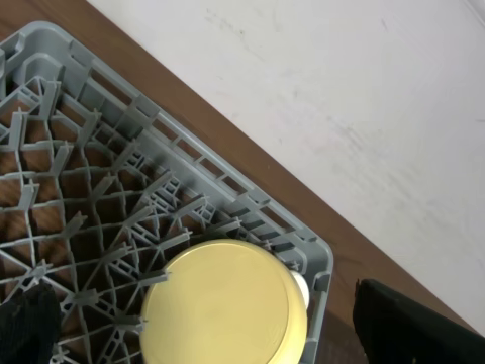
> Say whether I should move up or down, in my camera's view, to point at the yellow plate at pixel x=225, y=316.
down
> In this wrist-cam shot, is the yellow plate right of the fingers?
Yes.
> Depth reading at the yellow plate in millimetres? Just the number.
333
